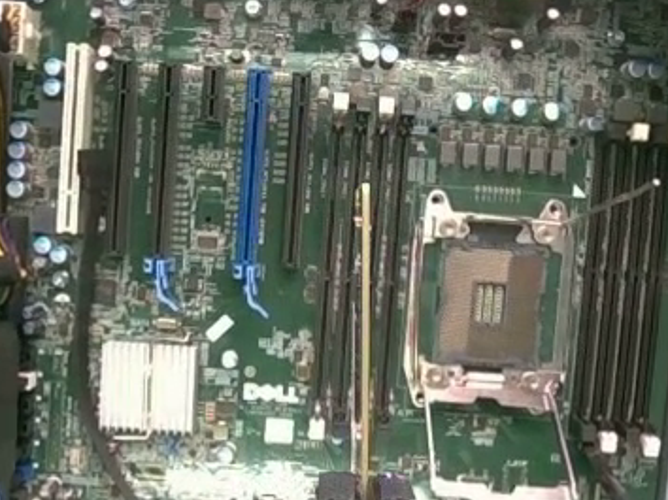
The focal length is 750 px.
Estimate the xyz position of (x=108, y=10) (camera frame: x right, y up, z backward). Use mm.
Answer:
(-105, 112, -347)

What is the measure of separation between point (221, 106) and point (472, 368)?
0.17 m

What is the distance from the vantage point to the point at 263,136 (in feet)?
1.14

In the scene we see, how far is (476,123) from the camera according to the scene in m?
0.35

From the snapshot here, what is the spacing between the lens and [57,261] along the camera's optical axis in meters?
0.34

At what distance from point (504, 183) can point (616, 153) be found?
0.05 metres

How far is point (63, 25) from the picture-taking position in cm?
34.6

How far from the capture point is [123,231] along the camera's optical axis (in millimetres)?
345

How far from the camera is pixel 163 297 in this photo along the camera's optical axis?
335 millimetres

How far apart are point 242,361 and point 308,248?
63 millimetres

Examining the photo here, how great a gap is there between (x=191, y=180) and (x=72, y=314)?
0.09m

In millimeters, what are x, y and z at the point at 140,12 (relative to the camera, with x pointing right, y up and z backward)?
(-90, 111, -347)

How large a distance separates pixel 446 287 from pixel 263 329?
8.9 centimetres

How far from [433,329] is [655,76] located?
0.16 m

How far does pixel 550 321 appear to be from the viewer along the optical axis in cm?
35.7

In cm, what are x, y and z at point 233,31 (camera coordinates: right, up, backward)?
(-4.7, 10.2, -34.9)

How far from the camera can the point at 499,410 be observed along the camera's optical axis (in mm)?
359

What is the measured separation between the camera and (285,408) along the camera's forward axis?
0.35 metres
